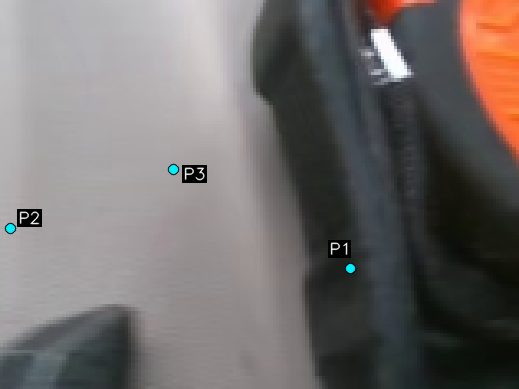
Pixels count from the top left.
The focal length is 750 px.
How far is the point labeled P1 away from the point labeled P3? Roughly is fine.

roughly 0.04 m

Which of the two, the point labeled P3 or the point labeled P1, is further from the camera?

the point labeled P3

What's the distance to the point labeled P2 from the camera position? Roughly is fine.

roughly 0.11 m

